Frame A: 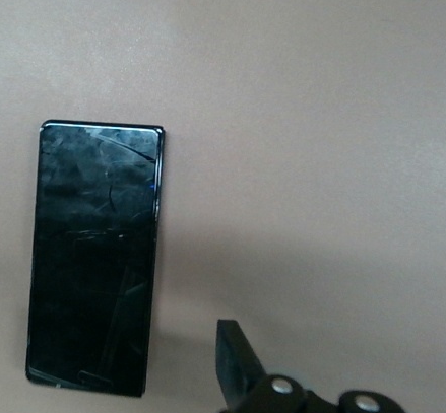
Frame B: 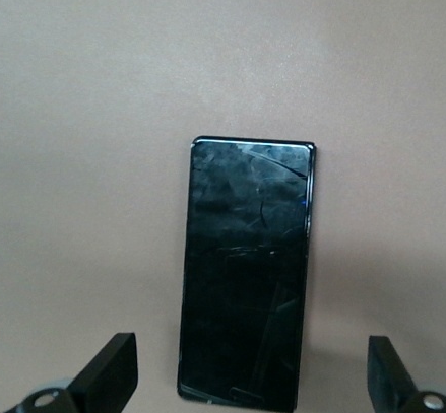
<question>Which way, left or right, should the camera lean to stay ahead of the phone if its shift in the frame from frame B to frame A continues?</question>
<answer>Left.</answer>
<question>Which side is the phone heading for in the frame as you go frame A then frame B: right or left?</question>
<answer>Right.</answer>
